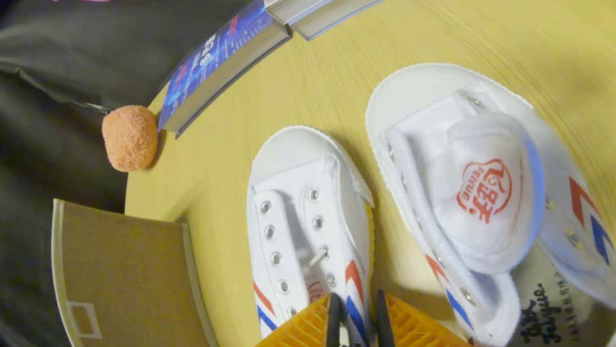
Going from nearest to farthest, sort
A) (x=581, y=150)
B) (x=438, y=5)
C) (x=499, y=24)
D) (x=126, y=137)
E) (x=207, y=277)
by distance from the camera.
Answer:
(x=581, y=150)
(x=499, y=24)
(x=438, y=5)
(x=207, y=277)
(x=126, y=137)

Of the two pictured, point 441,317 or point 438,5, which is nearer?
point 441,317

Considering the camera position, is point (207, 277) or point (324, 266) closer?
point (324, 266)

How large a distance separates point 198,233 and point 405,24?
0.339 metres

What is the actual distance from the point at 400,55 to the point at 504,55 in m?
0.086

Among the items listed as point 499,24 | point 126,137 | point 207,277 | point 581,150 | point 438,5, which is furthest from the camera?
point 126,137

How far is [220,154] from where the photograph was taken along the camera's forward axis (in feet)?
1.030

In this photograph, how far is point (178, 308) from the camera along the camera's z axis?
23.7cm

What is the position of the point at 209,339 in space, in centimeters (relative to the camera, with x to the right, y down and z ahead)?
(-12.1, 20.5, 23.9)

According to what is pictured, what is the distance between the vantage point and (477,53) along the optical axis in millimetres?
159

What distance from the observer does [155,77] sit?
675 millimetres

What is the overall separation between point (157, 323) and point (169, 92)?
16.42 inches

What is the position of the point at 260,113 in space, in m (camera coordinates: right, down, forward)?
(-0.053, -0.074, 0.287)

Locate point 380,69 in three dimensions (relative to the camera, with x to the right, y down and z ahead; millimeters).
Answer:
(57, -100, 208)

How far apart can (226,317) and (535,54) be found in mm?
396

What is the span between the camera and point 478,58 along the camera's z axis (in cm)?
15.8

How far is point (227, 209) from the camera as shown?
0.281m

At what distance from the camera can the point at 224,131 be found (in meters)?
0.324

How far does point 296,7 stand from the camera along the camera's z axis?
250 mm

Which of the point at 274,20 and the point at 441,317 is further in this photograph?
the point at 274,20

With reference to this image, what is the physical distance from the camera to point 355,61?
22.8 cm

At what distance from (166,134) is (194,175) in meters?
0.186

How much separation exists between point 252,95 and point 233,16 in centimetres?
46.4
